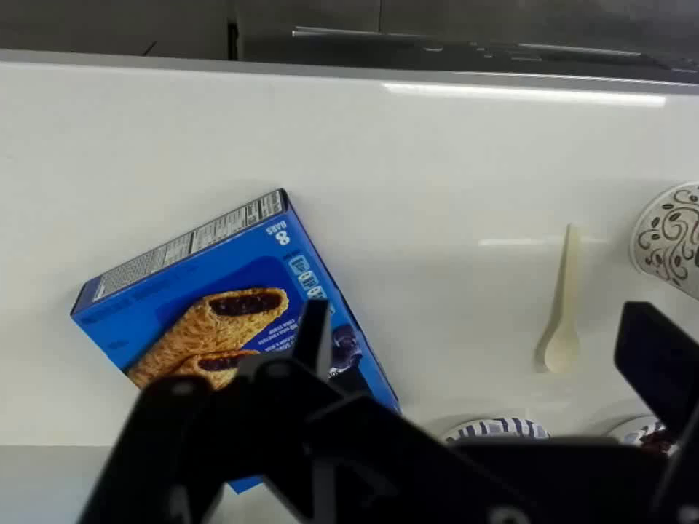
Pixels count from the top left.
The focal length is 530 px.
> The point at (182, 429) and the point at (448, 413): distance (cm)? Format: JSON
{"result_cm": 42.5}
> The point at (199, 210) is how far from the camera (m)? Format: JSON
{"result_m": 0.352}
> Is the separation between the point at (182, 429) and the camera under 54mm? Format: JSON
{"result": false}
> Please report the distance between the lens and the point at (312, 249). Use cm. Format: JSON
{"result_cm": 34.5}
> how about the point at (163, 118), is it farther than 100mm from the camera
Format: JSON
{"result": true}
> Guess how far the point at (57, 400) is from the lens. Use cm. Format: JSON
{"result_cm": 40.1}
